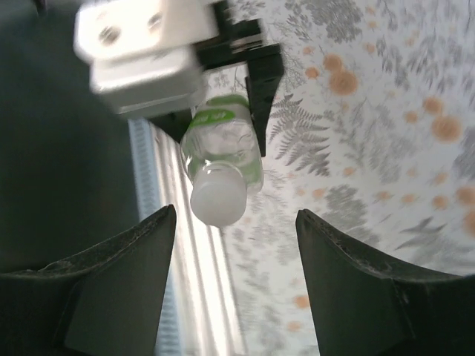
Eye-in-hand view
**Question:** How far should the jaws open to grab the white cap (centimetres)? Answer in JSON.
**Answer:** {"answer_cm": 3.1}

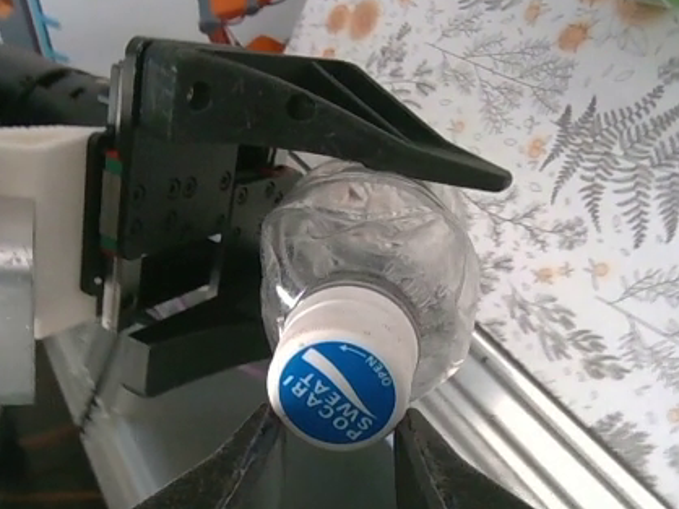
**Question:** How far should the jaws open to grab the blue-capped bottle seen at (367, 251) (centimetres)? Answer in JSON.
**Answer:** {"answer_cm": 5.8}

